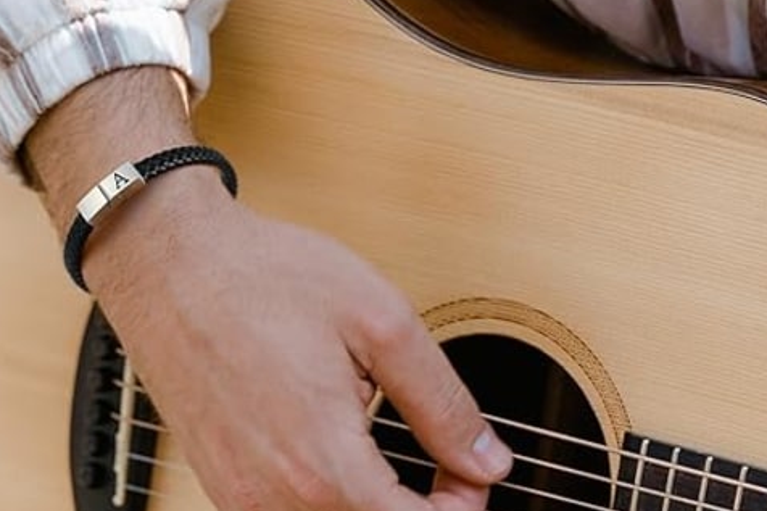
How far into the scene is the guitar bridge at (x=108, y=477), counting from the camera? Answer in a sentence.
Answer: I'd say 85.3cm.
Depth reading at the sound hole at (x=526, y=503)? Tell me briefly.
Answer: 82.0cm or so.
How far is the sound hole at (x=526, y=503) to the guitar bridge at (x=108, y=477)? Tell me briefly.
Answer: Approximately 14.3cm.
What's the camera's distance to the leather bracelet at (x=129, y=186)? Answer in a sentence.
Answer: Its depth is about 78.0cm.
